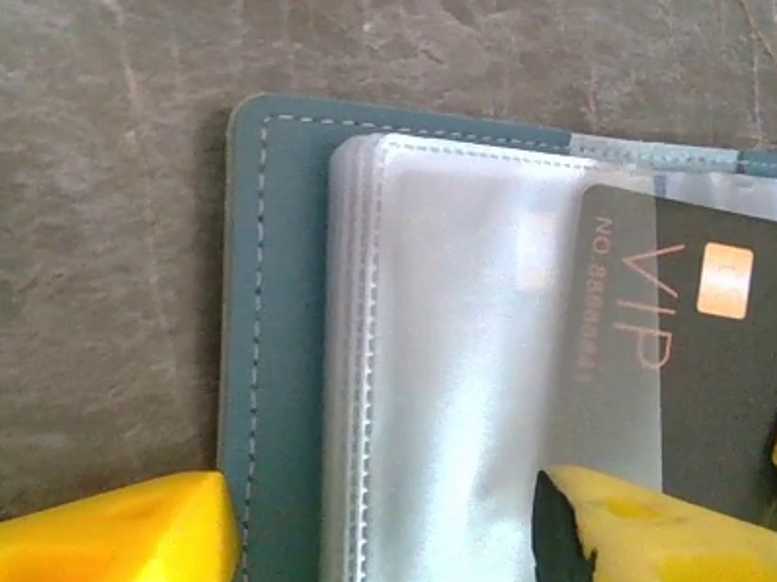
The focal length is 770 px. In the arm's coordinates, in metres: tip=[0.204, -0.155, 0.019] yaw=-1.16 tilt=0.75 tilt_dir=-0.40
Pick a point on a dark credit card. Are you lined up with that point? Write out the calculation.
Dark credit card: pixel (758, 313)
Spot straight below the gripper: (353, 504)
Offset right in the picture ≈ 0.068 m
Offset up in the picture ≈ 0.022 m
Picture right, in the arm's axes = (cos(yaw), sin(yaw)) = (cos(-1.16), sin(-1.16)) = (0.399, -0.917)
Picture up, in the arm's axes = (-sin(yaw), cos(yaw)) = (0.917, 0.399)
Move = offset right × picture right + offset up × picture up = 0.068 × (0.399, -0.917) + 0.022 × (0.917, 0.399) = (0.047, -0.054) m
New position = tip + move = (0.204, -0.155) + (0.047, -0.054) = (0.251, -0.209) m
Distance to move = √(0.047² + (-0.054)²) = 0.072 m
Lined up (within 0.02 m)? 0.072 ≥ 0.02, so no
